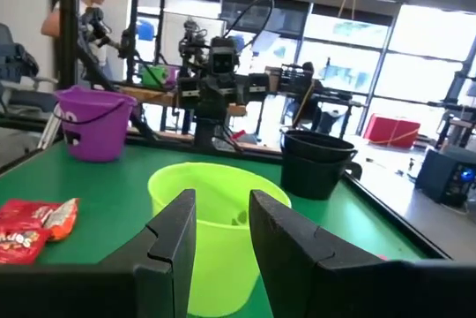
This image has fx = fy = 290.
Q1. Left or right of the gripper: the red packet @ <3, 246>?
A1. left

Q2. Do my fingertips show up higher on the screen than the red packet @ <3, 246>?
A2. yes

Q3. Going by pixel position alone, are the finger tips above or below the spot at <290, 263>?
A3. above

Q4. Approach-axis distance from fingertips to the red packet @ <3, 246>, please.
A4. 162 millimetres

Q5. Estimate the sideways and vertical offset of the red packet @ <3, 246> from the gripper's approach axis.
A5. 230 millimetres to the left, 145 millimetres down

